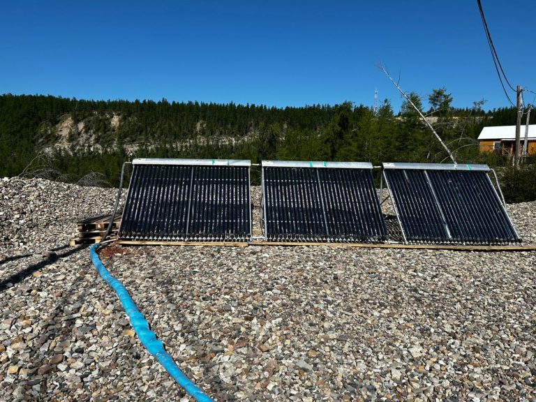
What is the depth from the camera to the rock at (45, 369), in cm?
431.6
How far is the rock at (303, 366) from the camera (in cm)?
448.0
